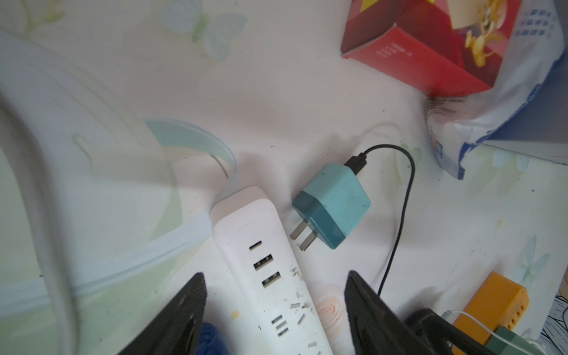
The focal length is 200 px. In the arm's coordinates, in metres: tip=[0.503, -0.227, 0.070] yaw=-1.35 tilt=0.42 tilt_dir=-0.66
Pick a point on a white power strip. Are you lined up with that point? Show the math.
White power strip: at (249, 235)
Going straight down, the gripper lands at: (261, 248)
Error right in the picture: about -0.007 m
Error up in the picture: about 0.010 m
Picture right, in the arm's axes = (cos(yaw), sin(yaw)) = (cos(-1.35), sin(-1.35)) = (0.219, -0.976)
Picture up, in the arm's axes = (-sin(yaw), cos(yaw)) = (0.976, 0.219)
Move = error right * picture right + error up * picture up = -0.007 * (0.219, -0.976) + 0.010 * (0.976, 0.219) = (0.008, 0.009) m
New position = tip + move = (0.503, -0.227) + (0.008, 0.009) = (0.511, -0.218) m
Distance to move = sqrt(0.008^2 + 0.009^2) = 0.012 m
Lined up (within 0.02 m)? 0.012 < 0.02, so yes
